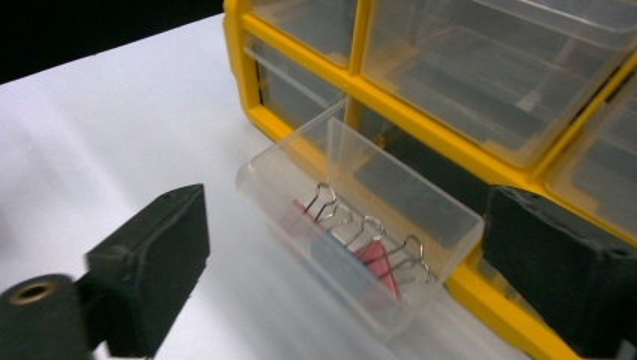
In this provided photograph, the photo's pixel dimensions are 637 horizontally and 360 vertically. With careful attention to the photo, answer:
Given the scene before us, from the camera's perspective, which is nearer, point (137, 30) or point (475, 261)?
point (475, 261)

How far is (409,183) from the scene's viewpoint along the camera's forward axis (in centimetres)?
19.7

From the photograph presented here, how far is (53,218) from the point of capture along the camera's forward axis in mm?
276

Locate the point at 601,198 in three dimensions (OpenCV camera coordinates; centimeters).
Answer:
(12.4, 0.8, 14.2)

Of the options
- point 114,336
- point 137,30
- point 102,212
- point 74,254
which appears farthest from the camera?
point 137,30

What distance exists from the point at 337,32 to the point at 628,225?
179 millimetres

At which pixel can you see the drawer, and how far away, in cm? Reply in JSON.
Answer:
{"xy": [353, 225], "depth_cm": 27.6}

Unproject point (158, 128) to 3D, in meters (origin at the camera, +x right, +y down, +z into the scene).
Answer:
(-0.172, -0.056, 0.352)

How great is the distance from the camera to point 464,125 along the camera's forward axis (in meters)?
0.174

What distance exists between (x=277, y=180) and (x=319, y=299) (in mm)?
96

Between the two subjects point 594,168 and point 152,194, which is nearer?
point 594,168

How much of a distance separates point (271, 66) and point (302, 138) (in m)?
0.092

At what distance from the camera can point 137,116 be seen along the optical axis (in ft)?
1.187

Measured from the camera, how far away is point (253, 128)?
35.7 cm

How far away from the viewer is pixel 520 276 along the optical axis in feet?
0.267

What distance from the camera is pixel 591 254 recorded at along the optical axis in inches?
2.47

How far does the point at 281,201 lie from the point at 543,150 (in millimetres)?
127

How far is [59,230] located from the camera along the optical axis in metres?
0.269
